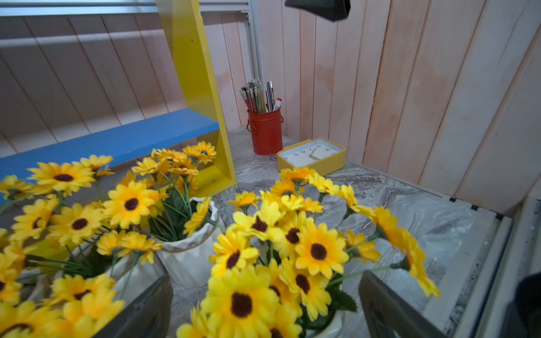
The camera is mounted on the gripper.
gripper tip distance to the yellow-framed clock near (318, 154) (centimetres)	39
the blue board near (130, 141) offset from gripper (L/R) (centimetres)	left by 23
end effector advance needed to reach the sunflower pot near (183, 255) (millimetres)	100
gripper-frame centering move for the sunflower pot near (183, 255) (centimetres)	left by 10; down by 10
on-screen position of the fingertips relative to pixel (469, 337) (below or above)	above
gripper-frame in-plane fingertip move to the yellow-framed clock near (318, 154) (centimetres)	right by 13; down by 8
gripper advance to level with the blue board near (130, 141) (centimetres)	25
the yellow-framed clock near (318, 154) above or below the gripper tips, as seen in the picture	above
